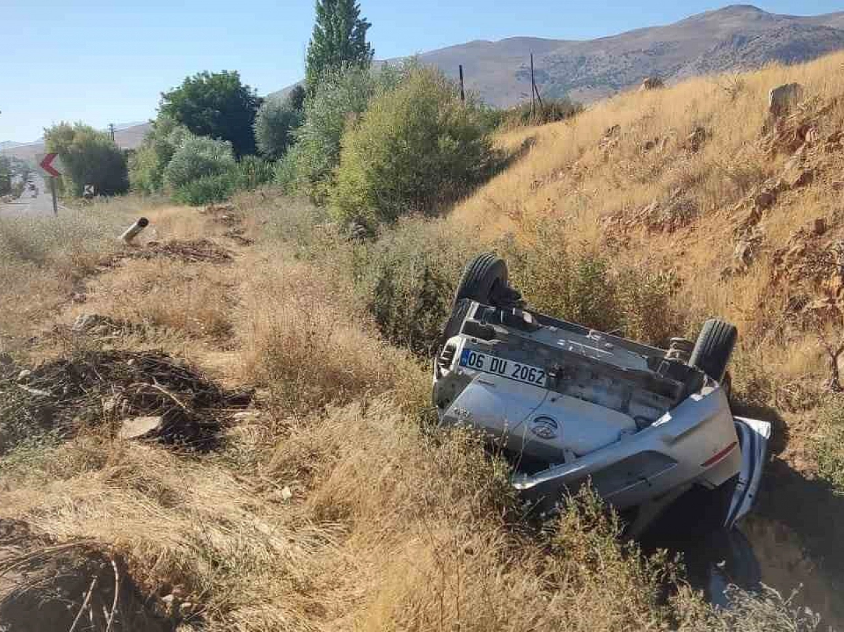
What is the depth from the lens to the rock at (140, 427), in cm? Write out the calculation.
Opposite edges: (117, 432), (163, 422)
True span parallel to the image plane ~ 34.6 cm
Span in the image = sqrt((163 - 117)**2 + (432 - 422)**2) = 47 px
Focal length ~ 670 px
Depth = focal length * true span / span in the image = 670 * 34.6 / 47 = 493.2 cm
